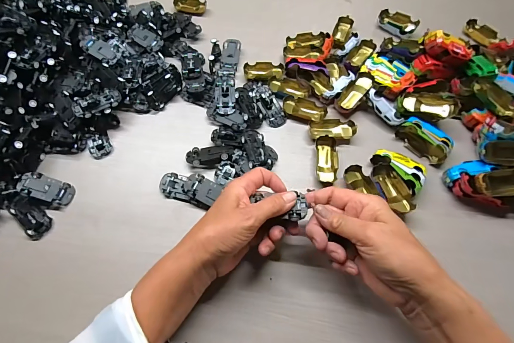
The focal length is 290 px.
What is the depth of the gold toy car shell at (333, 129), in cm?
41.4
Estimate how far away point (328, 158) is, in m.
0.38
